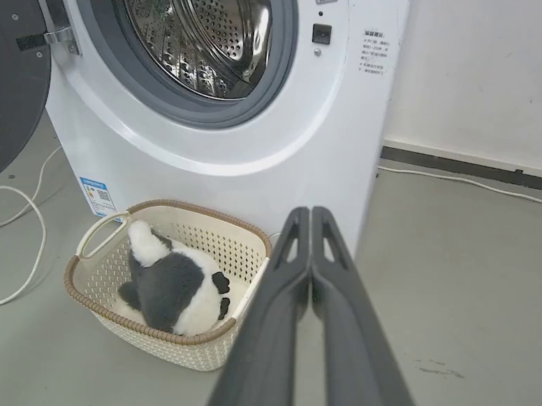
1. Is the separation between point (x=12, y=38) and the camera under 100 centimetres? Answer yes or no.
Yes
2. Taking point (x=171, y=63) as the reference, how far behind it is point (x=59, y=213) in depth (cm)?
26.2
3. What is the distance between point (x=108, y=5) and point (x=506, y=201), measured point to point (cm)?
101.2
